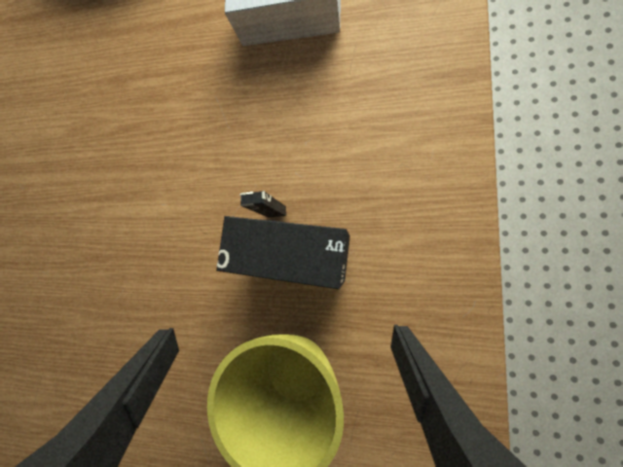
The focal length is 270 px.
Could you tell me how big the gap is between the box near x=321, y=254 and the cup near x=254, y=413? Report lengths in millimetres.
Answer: 31 mm
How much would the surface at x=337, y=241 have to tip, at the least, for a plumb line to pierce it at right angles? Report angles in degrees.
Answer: 0°
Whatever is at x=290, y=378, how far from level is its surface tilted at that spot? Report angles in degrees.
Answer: 0°
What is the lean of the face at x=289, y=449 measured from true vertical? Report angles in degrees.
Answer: 14°
